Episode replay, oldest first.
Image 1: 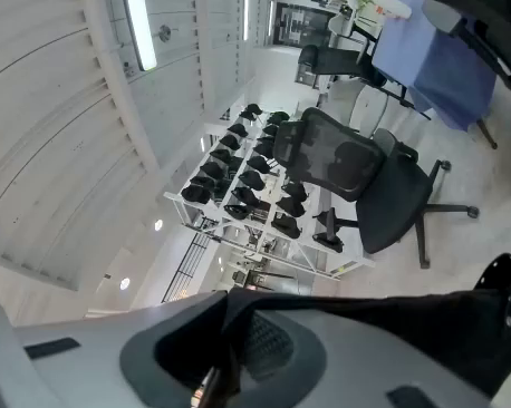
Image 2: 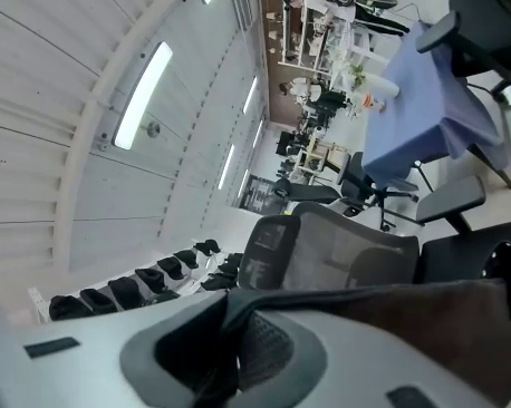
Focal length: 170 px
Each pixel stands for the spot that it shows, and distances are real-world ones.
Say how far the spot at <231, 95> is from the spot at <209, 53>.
1.44 metres
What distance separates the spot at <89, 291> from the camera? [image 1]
1.35 metres
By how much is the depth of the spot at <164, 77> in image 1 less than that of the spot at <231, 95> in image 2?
2.02 metres
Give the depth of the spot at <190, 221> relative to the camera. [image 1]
1.96 metres
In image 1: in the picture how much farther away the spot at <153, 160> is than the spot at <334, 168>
0.99 metres
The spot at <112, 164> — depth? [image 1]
1.64 metres
